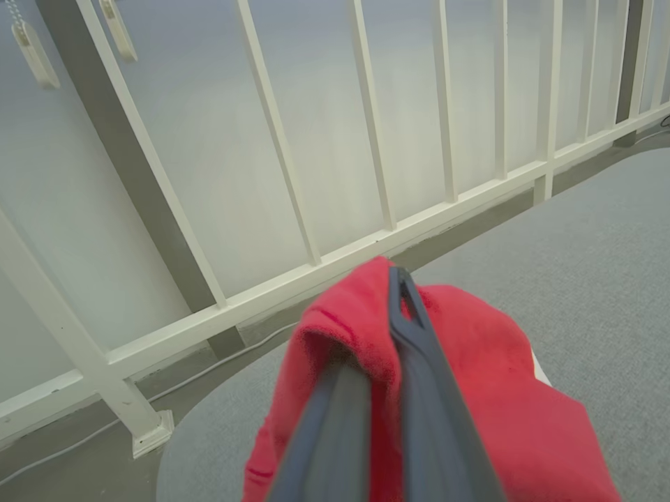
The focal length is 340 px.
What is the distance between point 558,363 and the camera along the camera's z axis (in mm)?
242

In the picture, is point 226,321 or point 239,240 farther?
point 239,240

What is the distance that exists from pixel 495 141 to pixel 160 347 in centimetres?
84.6

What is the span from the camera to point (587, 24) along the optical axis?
848 mm

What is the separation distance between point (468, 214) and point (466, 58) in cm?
41.6

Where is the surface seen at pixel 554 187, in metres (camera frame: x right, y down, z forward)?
(0.724, -0.211, 1.048)

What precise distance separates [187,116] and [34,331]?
1.677 ft

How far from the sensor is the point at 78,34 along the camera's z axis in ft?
1.791

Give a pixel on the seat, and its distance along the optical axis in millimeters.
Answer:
[659,279], 285 millimeters

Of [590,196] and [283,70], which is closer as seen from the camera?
[590,196]

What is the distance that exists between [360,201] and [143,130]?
577 millimetres

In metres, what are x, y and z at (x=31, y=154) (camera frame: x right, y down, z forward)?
(-0.522, -0.167, 0.626)

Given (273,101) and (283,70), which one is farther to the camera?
(283,70)

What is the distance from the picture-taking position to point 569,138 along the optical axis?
3.468ft

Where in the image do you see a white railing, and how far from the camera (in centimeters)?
(380, 238), 72.5 centimeters

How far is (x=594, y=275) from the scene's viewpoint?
0.311m

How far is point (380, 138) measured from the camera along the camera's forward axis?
2.133ft

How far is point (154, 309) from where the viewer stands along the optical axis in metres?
0.811

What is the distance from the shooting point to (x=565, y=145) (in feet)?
3.451
